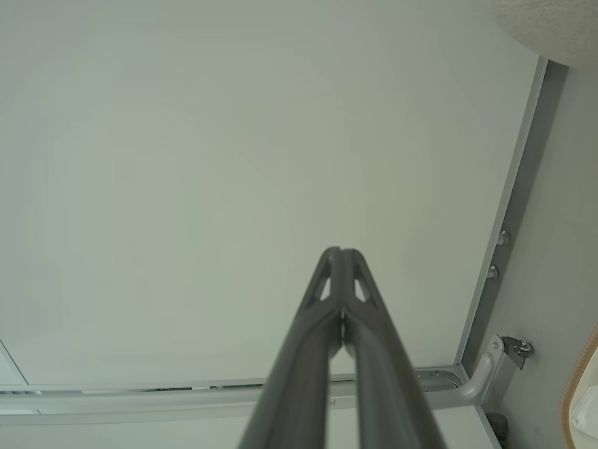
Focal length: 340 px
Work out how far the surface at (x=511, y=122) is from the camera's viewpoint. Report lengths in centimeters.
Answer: 59.1 centimeters.
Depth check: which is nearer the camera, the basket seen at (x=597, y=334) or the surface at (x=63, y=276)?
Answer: The basket seen at (x=597, y=334).
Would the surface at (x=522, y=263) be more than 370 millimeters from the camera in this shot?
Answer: Yes.
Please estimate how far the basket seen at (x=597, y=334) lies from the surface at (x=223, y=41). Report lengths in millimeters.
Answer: 667 millimeters.
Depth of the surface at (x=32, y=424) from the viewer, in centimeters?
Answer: 79.8 centimeters.
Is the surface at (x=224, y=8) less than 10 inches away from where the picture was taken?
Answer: No.
